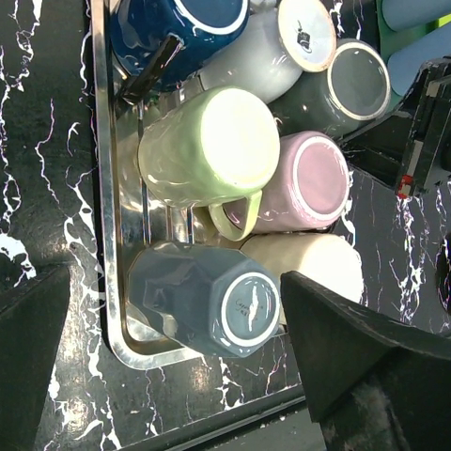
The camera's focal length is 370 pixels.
**To keep clear of the white mug seen at <286, 41>, which way should the gripper head, right or left, from the camera's view?**
left

**If your gaze crosses the photo side to side and lands on the white mug seen at <286, 41> later than the dark blue mug seen at <206, 25>, which edge is it heading toward, right or left?**
right

